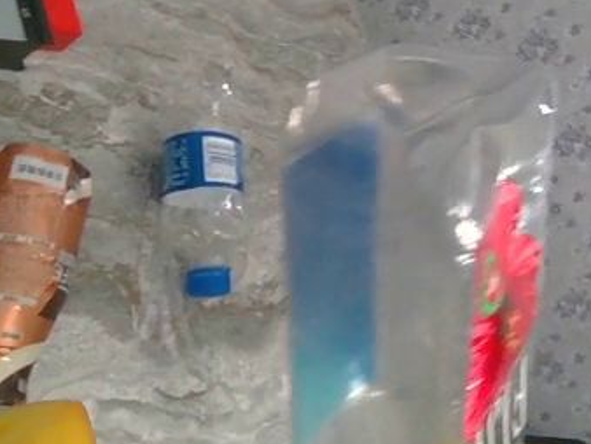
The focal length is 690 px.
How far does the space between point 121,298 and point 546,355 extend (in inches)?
20.40

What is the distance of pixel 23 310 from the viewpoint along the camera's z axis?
0.38 m

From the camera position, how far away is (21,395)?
1.246 ft

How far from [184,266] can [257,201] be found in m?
0.11

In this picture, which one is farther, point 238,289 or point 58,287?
point 238,289

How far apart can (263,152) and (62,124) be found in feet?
0.59

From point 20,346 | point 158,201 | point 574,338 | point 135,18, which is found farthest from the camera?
point 574,338

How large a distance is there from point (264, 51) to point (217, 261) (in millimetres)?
248

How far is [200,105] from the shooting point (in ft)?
1.88

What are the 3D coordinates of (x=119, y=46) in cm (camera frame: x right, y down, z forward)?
(-13.2, -13.4, 53.3)

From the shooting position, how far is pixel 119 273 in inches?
18.79

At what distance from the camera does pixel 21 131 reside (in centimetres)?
45.9

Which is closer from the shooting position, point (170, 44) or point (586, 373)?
point (170, 44)

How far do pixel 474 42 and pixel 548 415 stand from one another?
44.7 centimetres

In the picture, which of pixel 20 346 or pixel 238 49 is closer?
pixel 20 346

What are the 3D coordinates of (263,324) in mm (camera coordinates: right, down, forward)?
(-24, 79, 551)

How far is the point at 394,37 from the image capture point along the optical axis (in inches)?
33.60

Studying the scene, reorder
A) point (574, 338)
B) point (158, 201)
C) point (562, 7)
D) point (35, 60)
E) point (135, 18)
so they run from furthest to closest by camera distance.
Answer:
point (574, 338) > point (562, 7) > point (135, 18) > point (158, 201) > point (35, 60)

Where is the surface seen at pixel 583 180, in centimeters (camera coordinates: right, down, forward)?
(31.6, -4.5, 72.2)

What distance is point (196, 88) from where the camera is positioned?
576 mm

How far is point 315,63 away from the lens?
703 millimetres

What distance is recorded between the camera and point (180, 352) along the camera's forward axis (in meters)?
0.49

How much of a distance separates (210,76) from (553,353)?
0.50m
